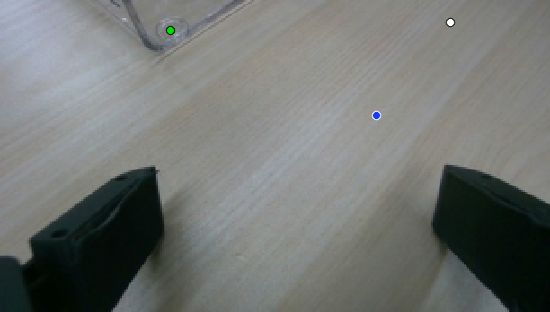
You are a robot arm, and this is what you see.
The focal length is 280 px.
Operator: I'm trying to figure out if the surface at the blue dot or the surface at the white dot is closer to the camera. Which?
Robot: The surface at the blue dot
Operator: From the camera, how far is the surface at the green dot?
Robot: About 14.8 cm
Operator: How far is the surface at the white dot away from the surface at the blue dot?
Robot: About 8.2 cm
